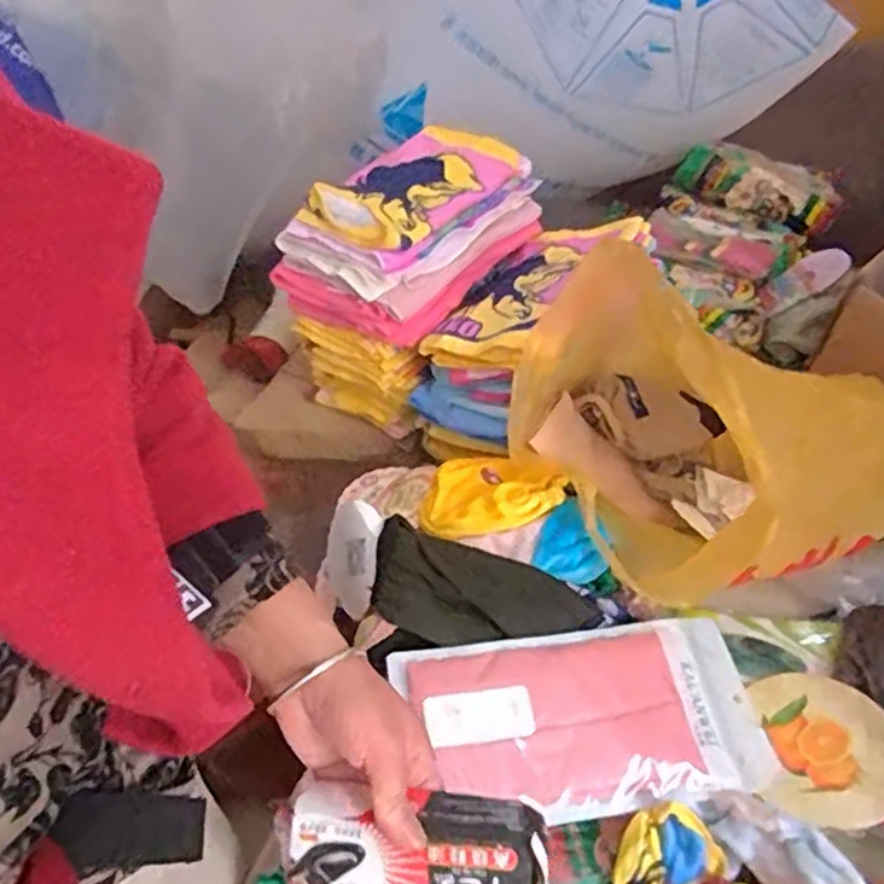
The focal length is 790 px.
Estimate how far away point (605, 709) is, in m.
0.644
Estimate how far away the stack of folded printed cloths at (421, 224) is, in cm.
97.5
